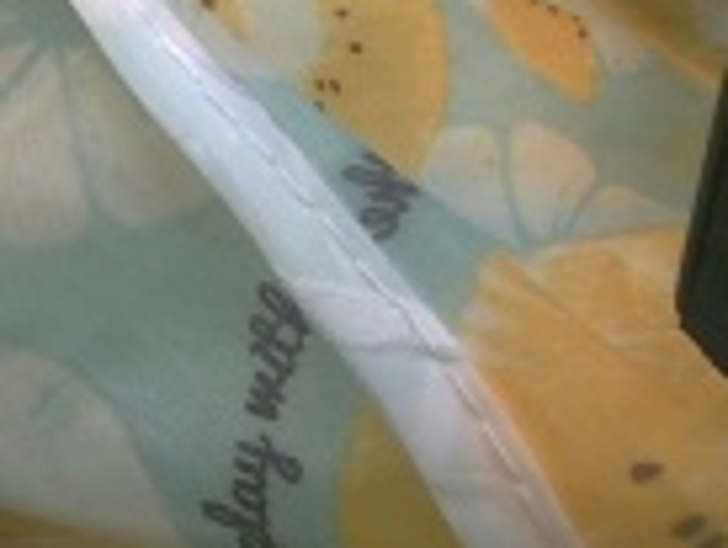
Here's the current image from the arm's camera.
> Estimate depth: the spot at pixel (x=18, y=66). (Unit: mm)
97
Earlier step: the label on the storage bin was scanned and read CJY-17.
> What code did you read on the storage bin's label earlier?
CJY-17
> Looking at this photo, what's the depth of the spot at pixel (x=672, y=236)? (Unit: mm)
145
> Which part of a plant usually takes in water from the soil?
The roots
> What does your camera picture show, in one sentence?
It shows a close-up of a green, yellow and white printed surface crossed diagonally by a stitched white strip, with something dark at the right edge.
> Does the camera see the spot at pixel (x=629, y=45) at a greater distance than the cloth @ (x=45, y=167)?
Yes
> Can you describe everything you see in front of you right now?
A patterned, fabric-like surface fills the view, with pale flowers and yellow fruit-like shapes with dark seeds on a muted green background, plus some dark cursive lettering. A white strip with a line of stitching runs diagonally across it from the upper left to the lower right. A dark object is partly visible at the right edge.
